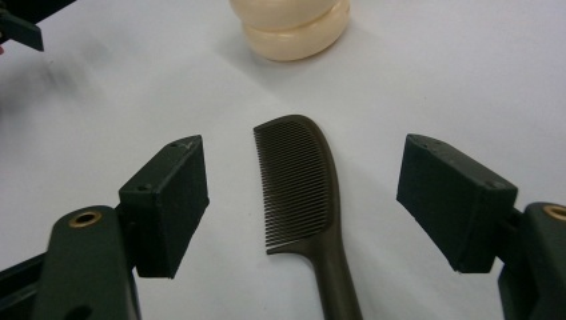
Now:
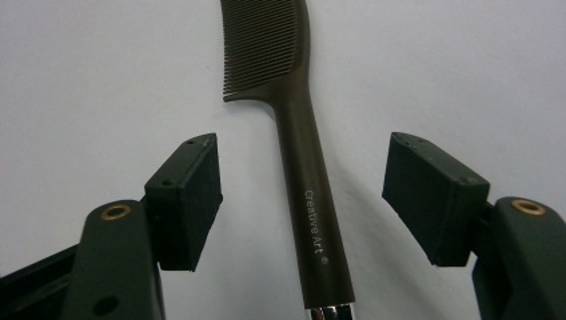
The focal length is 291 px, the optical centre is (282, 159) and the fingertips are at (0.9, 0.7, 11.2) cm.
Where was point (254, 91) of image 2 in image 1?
[293, 246]
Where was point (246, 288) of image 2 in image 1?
out of view
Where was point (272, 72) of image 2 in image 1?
[308, 231]
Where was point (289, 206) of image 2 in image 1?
out of view
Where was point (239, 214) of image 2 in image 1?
out of view
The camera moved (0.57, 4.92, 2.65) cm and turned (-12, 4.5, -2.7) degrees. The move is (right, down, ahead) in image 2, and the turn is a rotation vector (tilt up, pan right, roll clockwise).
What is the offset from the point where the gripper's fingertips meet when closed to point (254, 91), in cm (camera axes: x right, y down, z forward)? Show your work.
Match in image 1: (293, 246)
Lens distortion: small
Without the rotation = (293, 246) rotated by (12, -4.5, 2.7) degrees = (268, 183)
Shift in y = 183 − 91 = 92 px
Pixels from centre = 183 − 159 = 24 px
Depth = (focal length × move down − pixels from centre × move ahead) / shift = (291 × 4.92 − 24 × 2.65) / 92 = (1431.72 − 63.6) / 92 = 1368.12 / 92 = 14.9 cm
Right of the camera = (x − centre x) × depth / focal length = (254 − 282) × 14.9 / 291 = -1.4 cm
Down from the camera = (y − centre y) × depth / focal length = (91 − 159) × 14.9 / 291 = -3.5 cm
From the fingertips = (right, down, depth) − fingertips = (-1.4, -3.5, 14.9) − (0.9, 0.7, 11.2) = (-2.3, -4.2, 3.7) cm
Would closing now pinch that exact spot? no
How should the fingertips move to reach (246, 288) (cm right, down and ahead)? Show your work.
Match in image 1: out of view, so can't triangulate
Depth by eye ≈ 12.2 cm
Right of the camera = (x − centre x) × depth / focal length = (246 − 282) × 12.2 / 291 = -1.5 cm
Down from the camera = (y − centre y) × depth / focal length = (288 − 159) × 12.2 / 291 = 5.4 cm
From the fingertips = (right, down, depth) − fingertips = (-1.5, 5.4, 12.2) − (0.9, 0.7, 11.2) = (-2.4, 4.7, 1.0) cm
Would closing now pinch that exact spot? no
